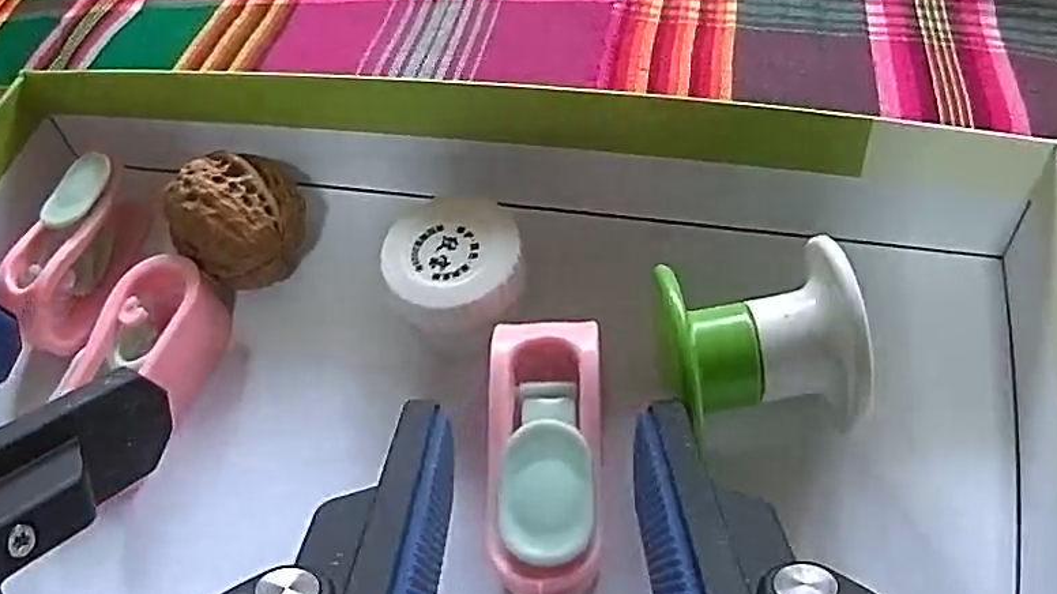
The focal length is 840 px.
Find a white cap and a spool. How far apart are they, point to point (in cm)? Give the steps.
White cap: at (454, 266), depth ~ 15.1 cm
Spool: at (809, 339), depth ~ 12.5 cm
Gap in the image plane ~ 5.8 cm
Depth gap = 15.1 - 12.5 = 2.6 cm
Total distance = sqrt(gap in the image plane**2 + depth gap**2) = sqrt(5.8**2 + 2.6**2) = 6.4 cm
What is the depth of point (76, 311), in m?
0.17
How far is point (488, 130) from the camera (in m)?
0.17
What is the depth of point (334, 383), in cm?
16.1
